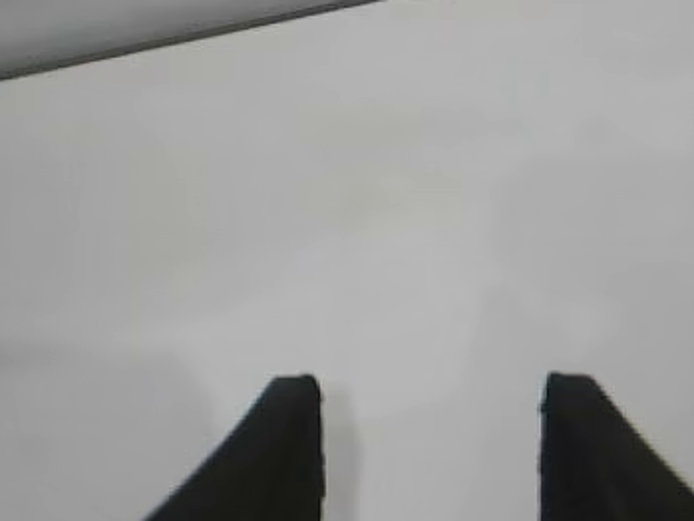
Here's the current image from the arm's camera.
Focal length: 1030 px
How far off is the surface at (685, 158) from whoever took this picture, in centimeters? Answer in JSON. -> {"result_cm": 28.9}
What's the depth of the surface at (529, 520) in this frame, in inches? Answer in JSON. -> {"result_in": 10.1}
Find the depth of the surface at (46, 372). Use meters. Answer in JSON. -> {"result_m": 0.253}
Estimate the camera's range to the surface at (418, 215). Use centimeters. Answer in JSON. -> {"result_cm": 27.4}
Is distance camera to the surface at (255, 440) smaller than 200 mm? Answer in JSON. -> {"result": true}
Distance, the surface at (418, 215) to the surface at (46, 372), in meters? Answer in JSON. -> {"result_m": 0.100}
